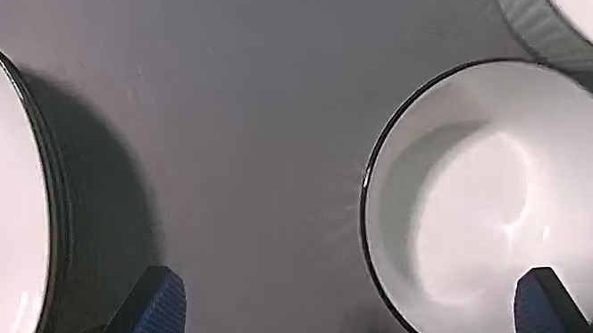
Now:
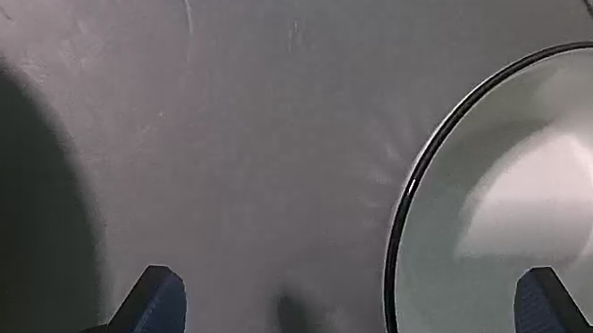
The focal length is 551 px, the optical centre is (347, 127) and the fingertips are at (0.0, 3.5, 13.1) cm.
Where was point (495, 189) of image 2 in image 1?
[447, 176]
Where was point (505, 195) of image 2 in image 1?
[456, 180]
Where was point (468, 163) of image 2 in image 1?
[423, 156]
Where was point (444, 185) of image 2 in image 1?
[407, 174]
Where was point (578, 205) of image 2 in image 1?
[514, 186]
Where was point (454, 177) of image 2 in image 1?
[414, 167]
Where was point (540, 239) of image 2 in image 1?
[487, 212]
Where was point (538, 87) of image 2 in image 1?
[466, 94]
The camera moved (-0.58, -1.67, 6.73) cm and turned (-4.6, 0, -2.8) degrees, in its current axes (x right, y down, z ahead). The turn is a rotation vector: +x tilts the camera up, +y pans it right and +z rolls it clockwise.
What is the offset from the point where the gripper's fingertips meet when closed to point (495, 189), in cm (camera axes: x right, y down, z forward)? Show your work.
Same point in image 1: (447, 176)
Lens distortion: small
Without the rotation = (447, 176) rotated by (4.6, 0, 2.8) degrees = (445, 136)
Disparity in y = 136 - 189 = -53 px
Pixels from centre = 136 - 127 = 9 px
Depth = (focal length * move down - pixels from centre * move ahead) / disparity = (551 * (-1.67) - 9 * 6.73) / (-53) = (-920.17 - 60.57) / (-53) = -980.74 / (-53) = 18.5 cm
Right of the camera ~ 5.1 cm
Down from the camera ~ 2.2 cm
Offset = (right, down, depth) - fingertips = (5.1, 2.2, 18.5) - (0.0, 3.5, 13.1) = (5.1, -1.3, 5.4) cm
If I closed now, would that point be between the fingertips? no
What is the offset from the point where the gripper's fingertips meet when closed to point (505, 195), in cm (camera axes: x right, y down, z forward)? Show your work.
Same point in image 1: (456, 180)
Lens distortion: small
Without the rotation = (456, 180) rotated by (4.6, 0, 2.8) degrees = (454, 141)
Disparity in y = 141 - 195 = -54 px
Pixels from centre = 141 - 127 = 14 px
Depth = (focal length * move down - pixels from centre * move ahead) / disparity = (551 * (-1.67) - 14 * 6.73) / (-54) = (-920.17 - 94.22) / (-54) = -1014.39 / (-54) = 18.8 cm
Right of the camera ~ 5.5 cm
Down from the camera ~ 2.4 cm
Offset = (right, down, depth) - fingertips = (5.5, 2.4, 18.8) - (0.0, 3.5, 13.1) = (5.5, -1.1, 5.7) cm
If I closed now, would that point be between the fingertips? no
